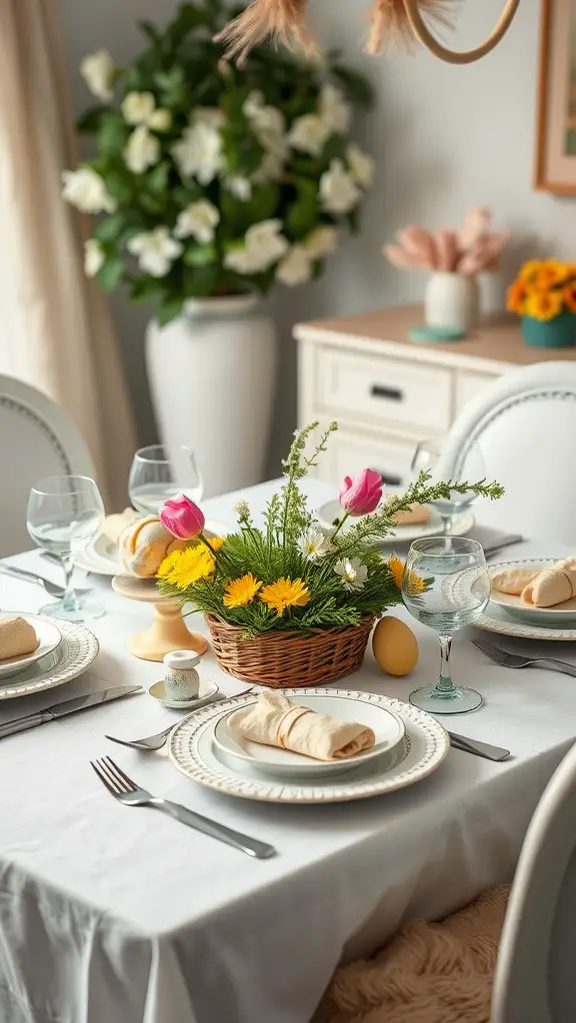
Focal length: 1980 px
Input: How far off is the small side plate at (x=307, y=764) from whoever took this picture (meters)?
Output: about 1.913 meters
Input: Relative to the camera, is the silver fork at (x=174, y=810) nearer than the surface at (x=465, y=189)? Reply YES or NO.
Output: YES
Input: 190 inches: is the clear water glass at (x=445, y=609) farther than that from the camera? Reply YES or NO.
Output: NO
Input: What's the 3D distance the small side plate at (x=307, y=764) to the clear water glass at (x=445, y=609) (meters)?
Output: about 0.259 meters
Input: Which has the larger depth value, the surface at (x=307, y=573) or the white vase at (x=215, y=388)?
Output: the white vase at (x=215, y=388)
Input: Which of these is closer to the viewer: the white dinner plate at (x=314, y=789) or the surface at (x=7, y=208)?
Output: the white dinner plate at (x=314, y=789)
